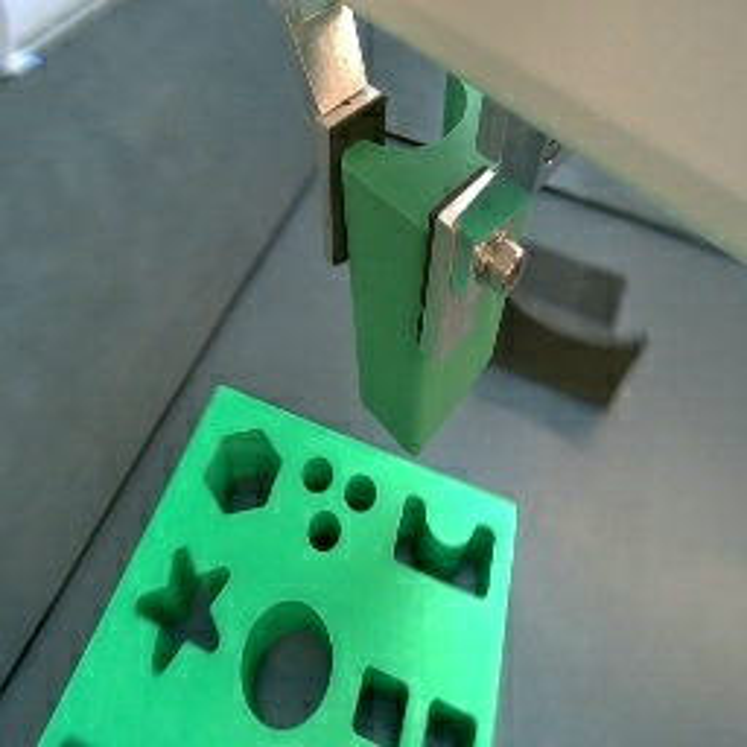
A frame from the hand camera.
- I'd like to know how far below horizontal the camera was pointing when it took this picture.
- 52°
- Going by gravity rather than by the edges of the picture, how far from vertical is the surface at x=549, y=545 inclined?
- 90°
